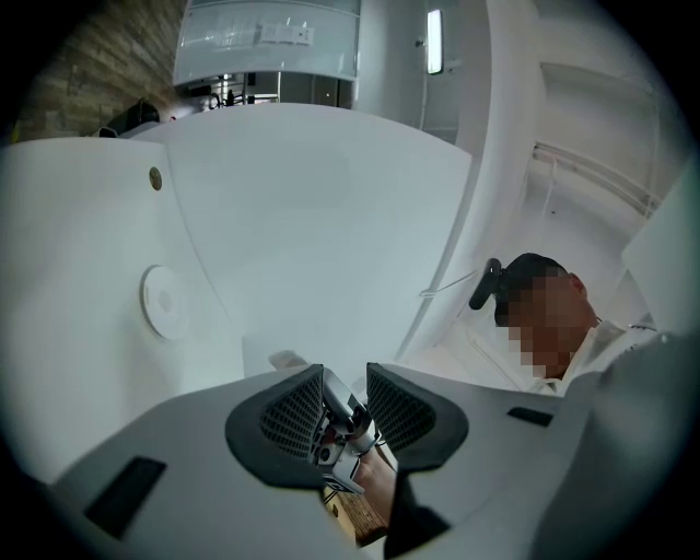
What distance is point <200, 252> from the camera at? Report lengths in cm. Roughly 48.9 cm from the viewpoint.
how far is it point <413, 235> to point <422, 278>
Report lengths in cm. Estimated: 49.0 cm.
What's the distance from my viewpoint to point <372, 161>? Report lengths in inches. I'd estimate 23.8 in.
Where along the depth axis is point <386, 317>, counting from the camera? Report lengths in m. It's 1.415 m away.
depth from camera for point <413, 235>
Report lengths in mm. I'd estimate 986 mm.
